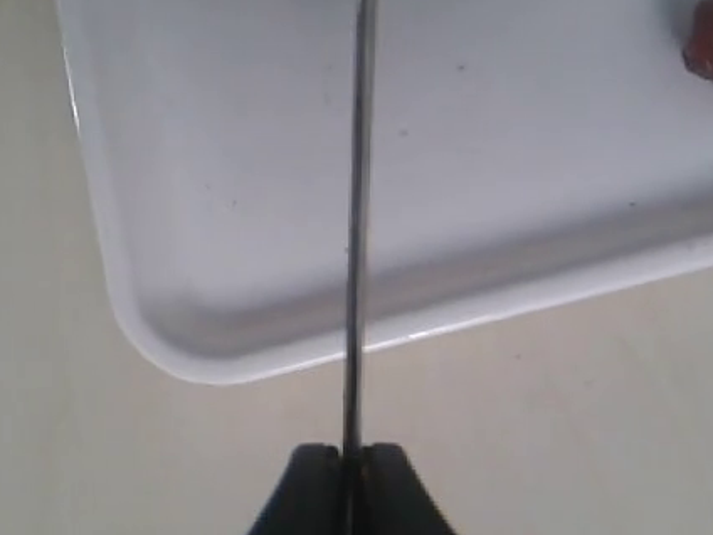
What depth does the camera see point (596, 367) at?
20.0 centimeters
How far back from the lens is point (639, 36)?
21.2 centimeters
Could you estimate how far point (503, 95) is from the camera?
21.6 centimeters
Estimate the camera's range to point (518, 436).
20.0 centimeters
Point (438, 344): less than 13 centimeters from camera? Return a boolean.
false
